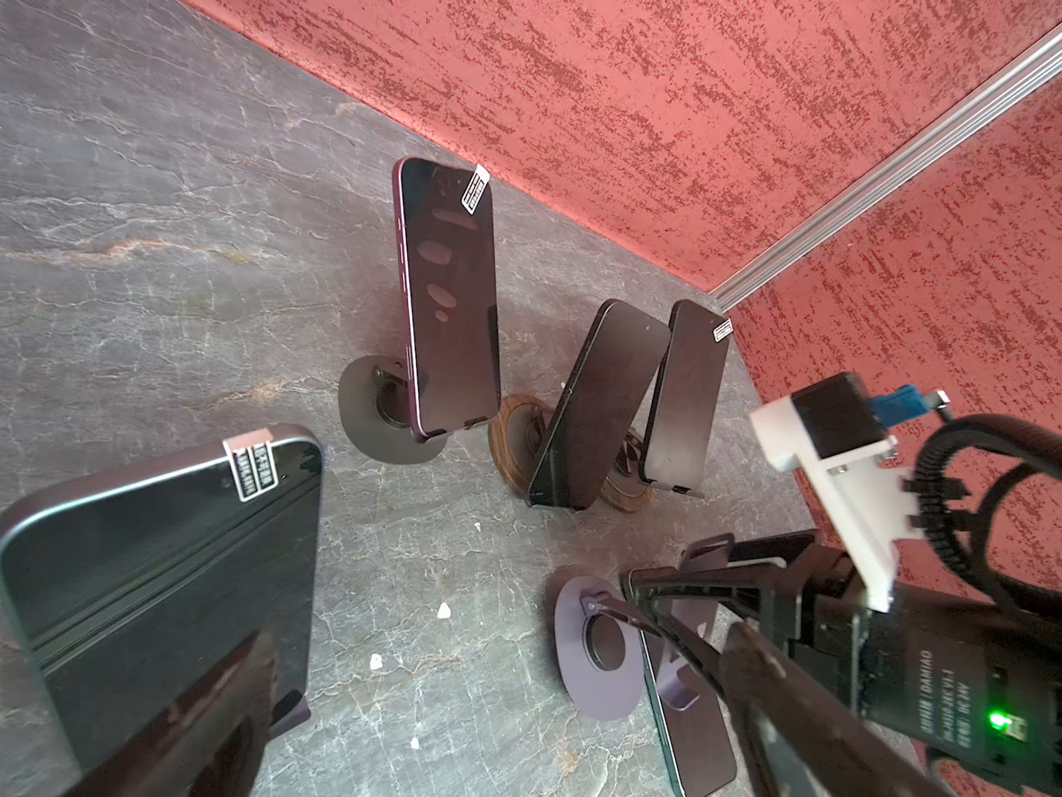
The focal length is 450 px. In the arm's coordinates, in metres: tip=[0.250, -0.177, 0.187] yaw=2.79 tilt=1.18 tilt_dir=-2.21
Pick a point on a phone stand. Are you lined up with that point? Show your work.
Phone stand: at (374, 408)
Going straight down, the gripper lands at: (297, 704)
Offset right in the image ≈ 0.016 m
Offset up in the image ≈ 0.165 m
Image right, in the arm's axes = (cos(yaw), sin(yaw)) = (cos(2.79), sin(2.79)) = (-0.939, 0.344)
Image up, in the arm's axes = (-sin(yaw), cos(yaw)) = (-0.344, -0.939)
Move = offset right × image right + offset up × image up = 0.016 × (-0.939, 0.344) + 0.165 × (-0.344, -0.939) = (-0.072, -0.149) m
Target = tip + move = (0.250, -0.177) + (-0.072, -0.149) = (0.178, -0.326) m
Length of the move = √((-0.072)² + (-0.149)²) = 0.165 m
Lined up (within 0.02 m)? 0.165 ≥ 0.02, so no
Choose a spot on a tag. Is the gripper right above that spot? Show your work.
Tag: at (480, 175)
Going straight down, the gripper lands at: (297, 704)
Offset right in the image ≈ 0.018 m
Offset up in the image ≈ 0.250 m
Image right, in the arm's axes = (cos(yaw), sin(yaw)) = (cos(2.79), sin(2.79)) = (-0.939, 0.344)
Image up, in the arm's axes = (-sin(yaw), cos(yaw)) = (-0.344, -0.939)
Move = offset right × image right + offset up × image up = 0.018 × (-0.939, 0.344) + 0.250 × (-0.344, -0.939) = (-0.103, -0.229) m
Target = tip + move = (0.250, -0.177) + (-0.103, -0.229) = (0.147, -0.406) m
Length of the move = √((-0.103)² + (-0.229)²) = 0.251 m
Lined up (within 0.02 m)? 0.251 ≥ 0.02, so no
